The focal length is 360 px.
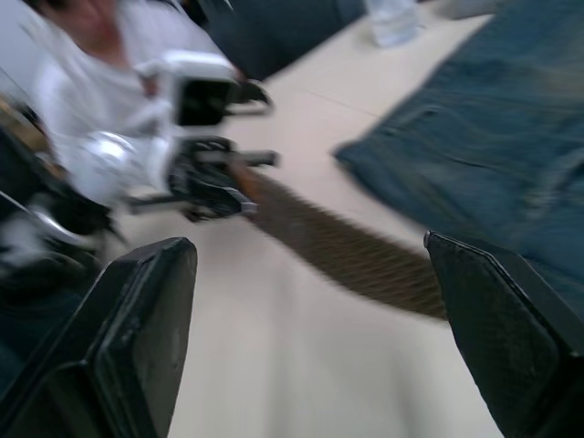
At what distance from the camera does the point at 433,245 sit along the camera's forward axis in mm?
98

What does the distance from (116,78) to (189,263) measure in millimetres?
909

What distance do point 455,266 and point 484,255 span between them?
1.2 cm

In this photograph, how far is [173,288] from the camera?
2.88 inches

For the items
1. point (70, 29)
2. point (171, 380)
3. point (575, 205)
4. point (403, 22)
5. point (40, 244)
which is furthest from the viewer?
point (70, 29)

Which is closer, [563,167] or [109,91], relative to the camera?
[563,167]

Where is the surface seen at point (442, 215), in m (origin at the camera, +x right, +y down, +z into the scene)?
(0.130, 0.004, 0.303)

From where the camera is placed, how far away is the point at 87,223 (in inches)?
14.30

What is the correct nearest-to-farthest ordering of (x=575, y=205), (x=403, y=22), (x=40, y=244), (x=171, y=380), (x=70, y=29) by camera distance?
(x=171, y=380) → (x=575, y=205) → (x=40, y=244) → (x=403, y=22) → (x=70, y=29)

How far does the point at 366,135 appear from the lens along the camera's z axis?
16.88 inches

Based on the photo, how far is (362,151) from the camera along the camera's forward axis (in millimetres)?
407

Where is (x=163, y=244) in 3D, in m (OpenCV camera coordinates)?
(-0.029, 0.008, 0.082)

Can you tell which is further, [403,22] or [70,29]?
[70,29]

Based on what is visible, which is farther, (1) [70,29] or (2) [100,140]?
(1) [70,29]

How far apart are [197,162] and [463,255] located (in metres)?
0.220

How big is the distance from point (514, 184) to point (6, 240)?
456 mm

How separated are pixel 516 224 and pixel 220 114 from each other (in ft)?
0.766

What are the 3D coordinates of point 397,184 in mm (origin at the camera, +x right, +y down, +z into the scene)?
(104, -26, 344)

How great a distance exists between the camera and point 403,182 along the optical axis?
34.3 cm

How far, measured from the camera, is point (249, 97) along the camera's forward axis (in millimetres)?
256

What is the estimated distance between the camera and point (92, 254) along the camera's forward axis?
1.205ft

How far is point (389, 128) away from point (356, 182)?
0.091m

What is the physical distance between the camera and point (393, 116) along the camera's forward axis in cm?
43.2
